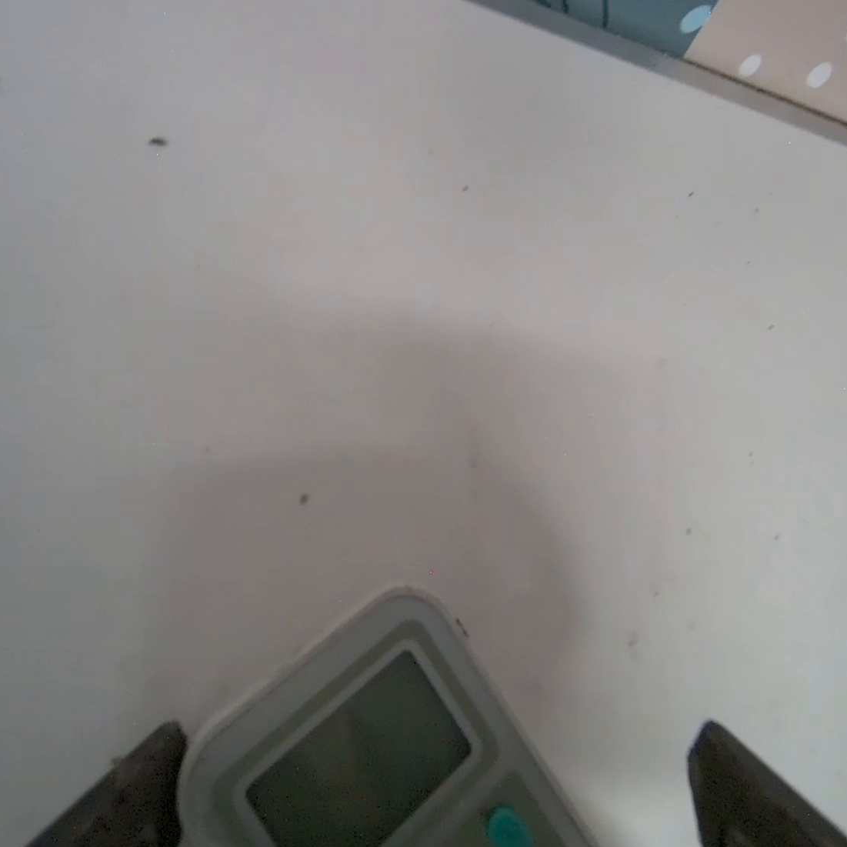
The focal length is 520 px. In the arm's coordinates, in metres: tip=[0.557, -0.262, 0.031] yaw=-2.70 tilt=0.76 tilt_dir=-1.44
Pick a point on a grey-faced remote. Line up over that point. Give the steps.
Grey-faced remote: at (373, 760)
Where the gripper would land: (432, 749)
Error right in the picture ≈ -0.011 m
Error up in the picture ≈ -0.002 m
Picture right, in the arm's axes = (cos(yaw), sin(yaw)) = (cos(-2.70), sin(-2.70)) = (-0.904, -0.427)
Picture up, in the arm's axes = (-sin(yaw), cos(yaw)) = (0.427, -0.904)
Move = error right * picture right + error up * picture up = -0.011 * (-0.904, -0.427) + (-0.002) * (0.427, -0.904) = (0.009, 0.007) m
New position = tip + move = (0.557, -0.262) + (0.009, 0.007) = (0.566, -0.255) m
Length of the move = sqrt(0.009^2 + 0.007^2) = 0.011 m
Lined up to begin with (within 0.02 m)? 0.011 < 0.02, so yes
